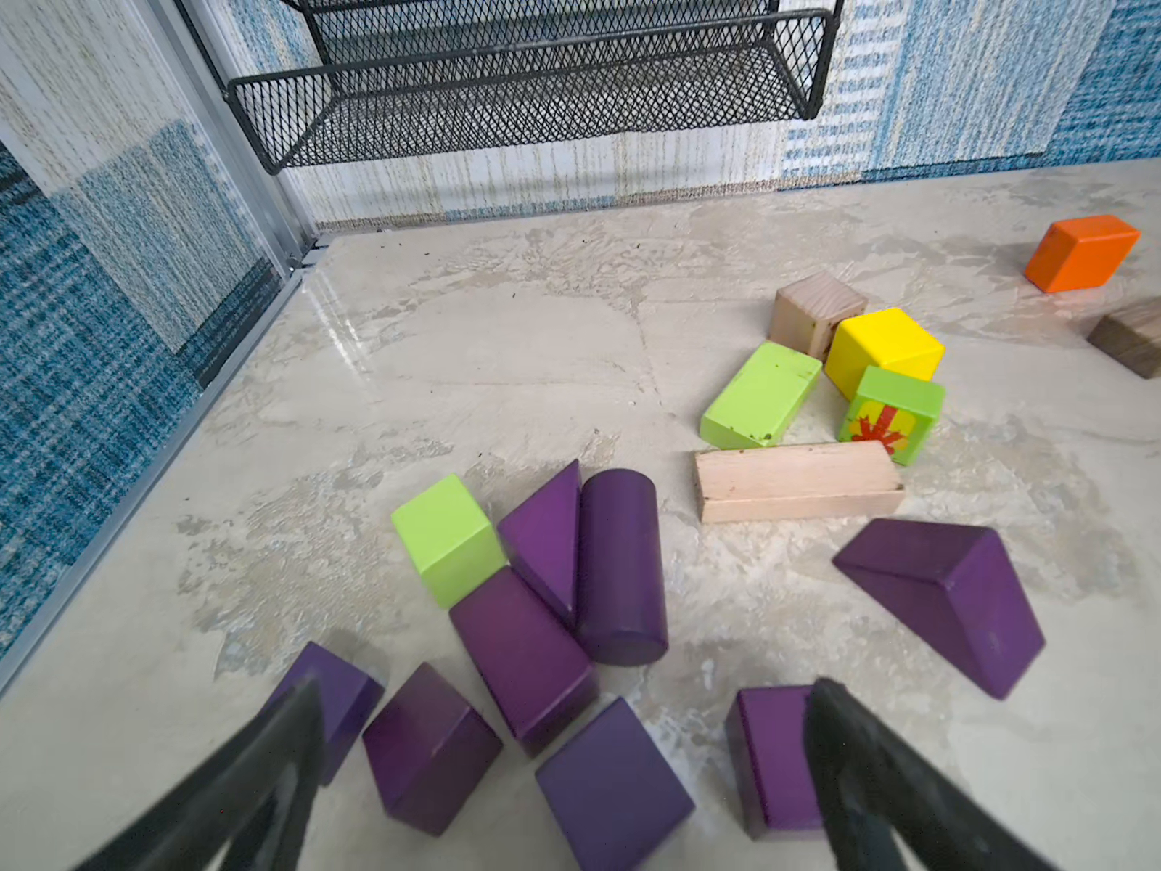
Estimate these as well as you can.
Sanity check: how long is the purple brick @ (534,657) really? Use a full sentence.
At full length, the purple brick @ (534,657) measures close to 5.8 cm.

Depth reading at the lime cube @ (446,538)? Use a full sentence.
From the look of it, the lime cube @ (446,538) is 17.6 cm from the camera.

